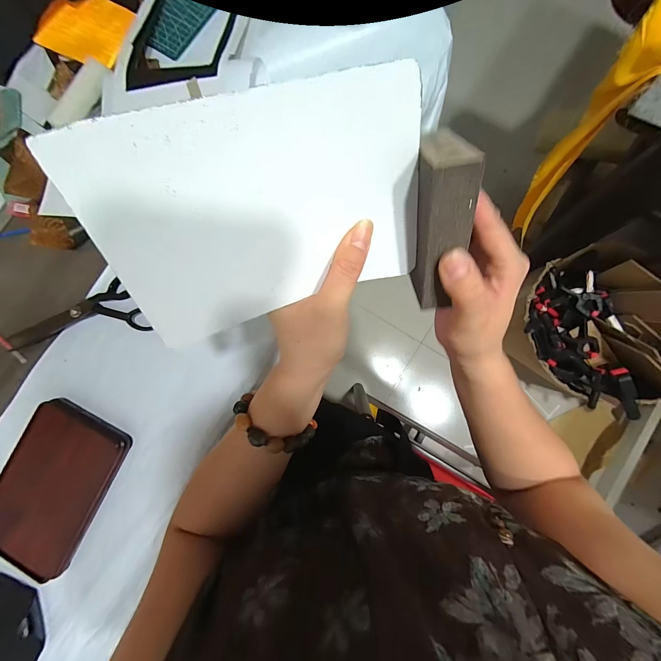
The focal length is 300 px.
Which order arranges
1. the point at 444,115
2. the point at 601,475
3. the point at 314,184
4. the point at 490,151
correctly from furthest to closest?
1. the point at 444,115
2. the point at 490,151
3. the point at 601,475
4. the point at 314,184

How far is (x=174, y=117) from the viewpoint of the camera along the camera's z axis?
0.131 meters

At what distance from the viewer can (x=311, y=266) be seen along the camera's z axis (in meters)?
0.207

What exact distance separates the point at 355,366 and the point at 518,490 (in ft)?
2.728

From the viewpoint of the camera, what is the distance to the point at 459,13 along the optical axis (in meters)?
1.354

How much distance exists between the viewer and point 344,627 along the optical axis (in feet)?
0.596

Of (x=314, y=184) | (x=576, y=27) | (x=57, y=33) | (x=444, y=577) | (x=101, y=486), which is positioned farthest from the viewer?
(x=576, y=27)

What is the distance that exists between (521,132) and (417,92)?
4.074 feet

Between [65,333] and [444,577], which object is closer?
[444,577]

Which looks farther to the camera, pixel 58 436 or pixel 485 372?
pixel 58 436

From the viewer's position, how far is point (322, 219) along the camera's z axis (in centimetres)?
19.1

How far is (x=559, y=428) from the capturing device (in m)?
1.036

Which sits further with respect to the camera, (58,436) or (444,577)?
(58,436)

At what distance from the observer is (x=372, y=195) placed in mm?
189

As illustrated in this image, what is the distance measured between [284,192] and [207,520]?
0.285 meters

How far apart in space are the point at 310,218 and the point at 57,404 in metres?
0.453

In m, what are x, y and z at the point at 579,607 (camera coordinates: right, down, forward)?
(0.144, 0.160, 0.176)

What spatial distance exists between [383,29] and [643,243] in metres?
0.738

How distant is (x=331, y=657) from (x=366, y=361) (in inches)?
38.33

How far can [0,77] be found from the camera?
0.511 m

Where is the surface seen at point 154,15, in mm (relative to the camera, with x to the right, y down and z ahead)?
(-282, -505, 485)

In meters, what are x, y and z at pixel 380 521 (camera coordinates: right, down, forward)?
(0.041, 0.156, 0.248)

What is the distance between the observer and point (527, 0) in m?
1.245
